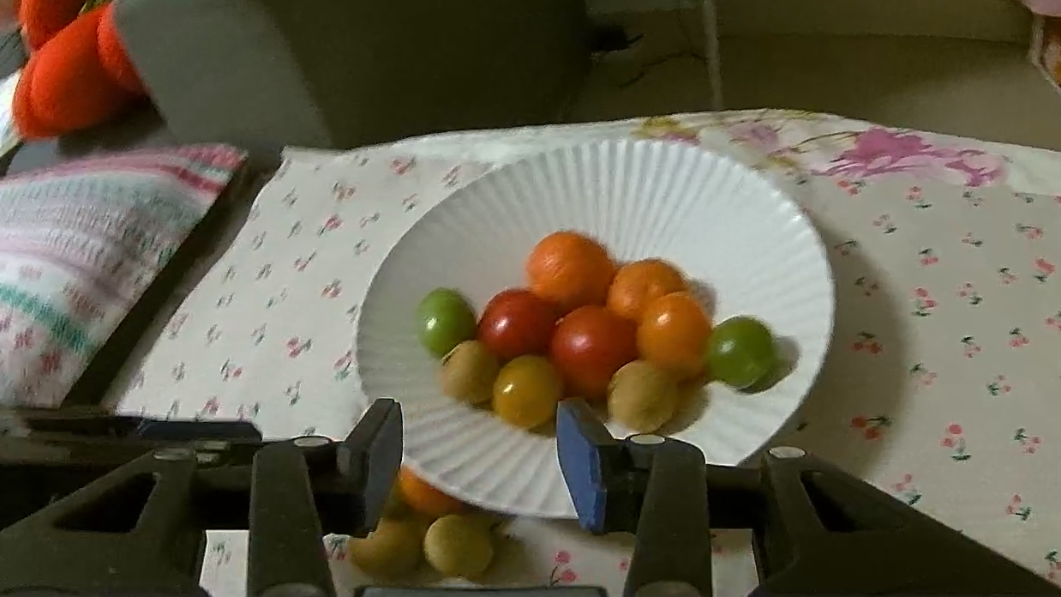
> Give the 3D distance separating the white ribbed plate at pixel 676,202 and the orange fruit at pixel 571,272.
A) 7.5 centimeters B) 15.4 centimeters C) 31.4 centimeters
A
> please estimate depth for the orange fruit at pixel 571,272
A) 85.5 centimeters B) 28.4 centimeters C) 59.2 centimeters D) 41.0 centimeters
B
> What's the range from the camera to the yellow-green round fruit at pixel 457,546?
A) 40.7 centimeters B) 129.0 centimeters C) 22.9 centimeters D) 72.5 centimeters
C
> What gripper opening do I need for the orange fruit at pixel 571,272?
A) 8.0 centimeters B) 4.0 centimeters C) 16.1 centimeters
B
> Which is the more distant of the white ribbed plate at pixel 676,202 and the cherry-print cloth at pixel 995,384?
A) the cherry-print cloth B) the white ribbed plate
B
